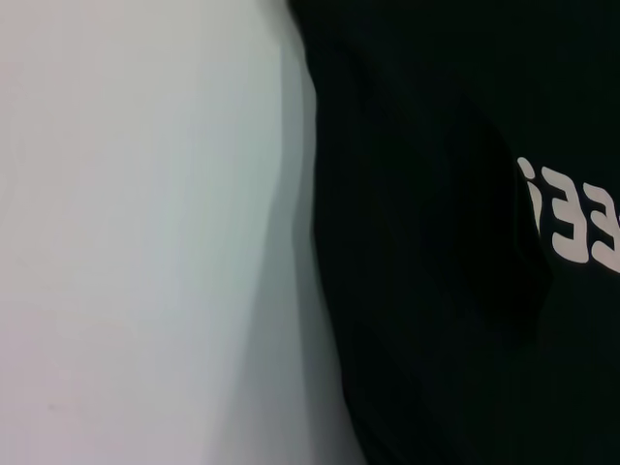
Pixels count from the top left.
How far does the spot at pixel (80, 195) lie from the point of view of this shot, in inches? 6.8 in
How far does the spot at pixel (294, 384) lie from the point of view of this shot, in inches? 7.7 in
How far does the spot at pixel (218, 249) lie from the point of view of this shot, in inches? 7.6 in
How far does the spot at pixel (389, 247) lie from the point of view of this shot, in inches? 8.8 in
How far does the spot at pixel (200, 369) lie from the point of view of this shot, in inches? 7.0 in
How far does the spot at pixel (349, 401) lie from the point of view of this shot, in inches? 7.9 in
